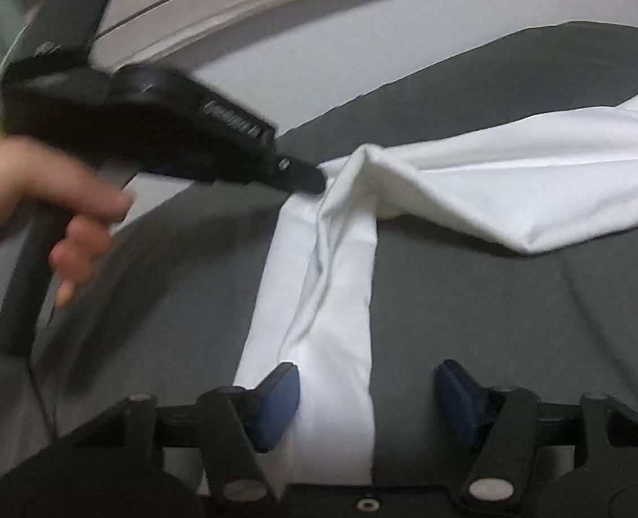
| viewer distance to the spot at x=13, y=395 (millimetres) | 267 |
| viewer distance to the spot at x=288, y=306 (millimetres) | 179 |
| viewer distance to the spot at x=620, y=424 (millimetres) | 66 |
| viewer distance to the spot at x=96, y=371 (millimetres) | 251 |
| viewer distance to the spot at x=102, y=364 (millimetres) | 254 |
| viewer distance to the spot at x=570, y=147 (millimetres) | 199 |
